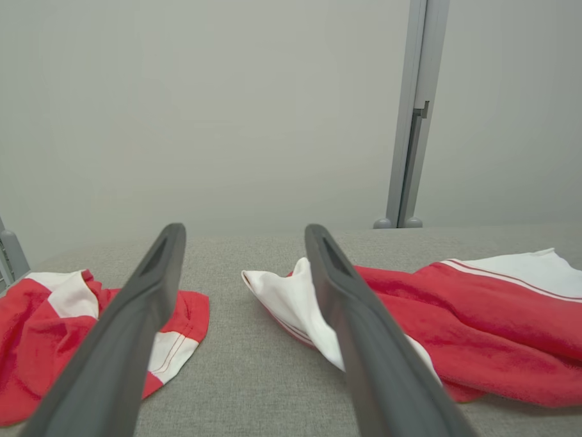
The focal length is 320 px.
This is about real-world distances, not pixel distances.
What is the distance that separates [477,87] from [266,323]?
647 mm

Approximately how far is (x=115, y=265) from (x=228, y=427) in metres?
0.27

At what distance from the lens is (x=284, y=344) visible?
262 mm

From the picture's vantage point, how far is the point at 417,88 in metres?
0.66

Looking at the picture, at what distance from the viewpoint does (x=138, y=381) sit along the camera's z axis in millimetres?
64

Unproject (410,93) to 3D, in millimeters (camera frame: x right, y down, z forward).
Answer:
(241, -252, 656)

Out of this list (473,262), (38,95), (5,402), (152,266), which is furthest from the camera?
(38,95)

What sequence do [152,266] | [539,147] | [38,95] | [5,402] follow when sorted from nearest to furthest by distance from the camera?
[152,266]
[5,402]
[38,95]
[539,147]

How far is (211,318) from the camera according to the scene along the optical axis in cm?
28.8

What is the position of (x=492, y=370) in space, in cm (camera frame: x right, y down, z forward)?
(13.0, 9.8, 21.6)

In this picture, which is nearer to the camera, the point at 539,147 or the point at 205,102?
the point at 205,102

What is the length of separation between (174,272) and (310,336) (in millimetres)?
160

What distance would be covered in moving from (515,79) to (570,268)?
46.9 cm

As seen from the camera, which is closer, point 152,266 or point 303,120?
point 152,266

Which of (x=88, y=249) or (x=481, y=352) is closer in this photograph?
(x=481, y=352)

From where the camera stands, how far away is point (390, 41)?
608 mm

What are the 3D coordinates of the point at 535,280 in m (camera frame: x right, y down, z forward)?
(0.237, 0.060, 0.327)

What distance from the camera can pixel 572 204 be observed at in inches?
30.61

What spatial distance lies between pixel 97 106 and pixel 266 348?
630 millimetres

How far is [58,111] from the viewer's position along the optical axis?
612 millimetres

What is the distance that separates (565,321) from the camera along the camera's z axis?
0.24m

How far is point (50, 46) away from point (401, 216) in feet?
2.77

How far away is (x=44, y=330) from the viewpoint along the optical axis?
21.1cm
